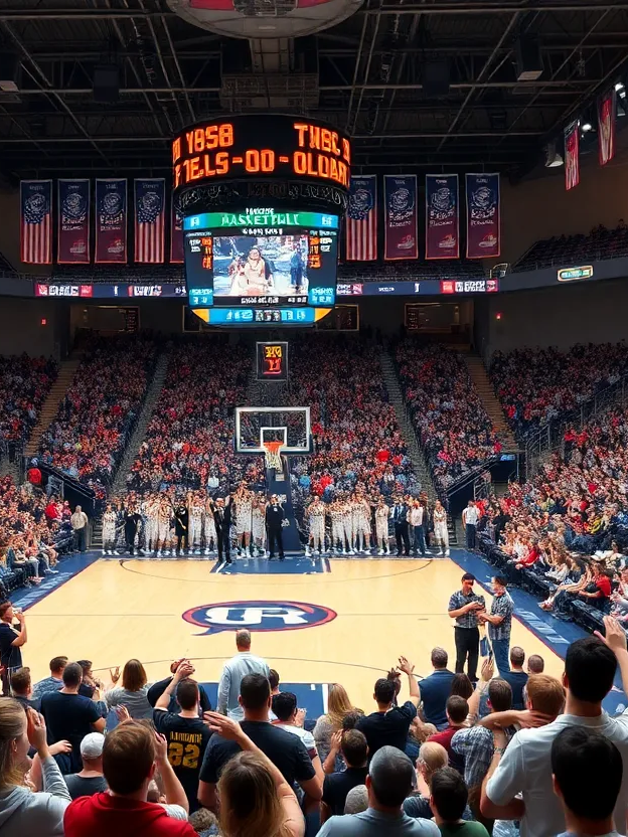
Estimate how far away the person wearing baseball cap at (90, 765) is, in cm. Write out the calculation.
Edges: (86, 734), (89, 795)
Real size: about 30.6 cm
Size in pixels = sqrt((89 - 86)^2 + (795 - 734)^2) = 61 px
Focal length: about 900 px
Depth = focal length * real size / size in pixels = 900 * 30.6 / 61 = 451.5 cm
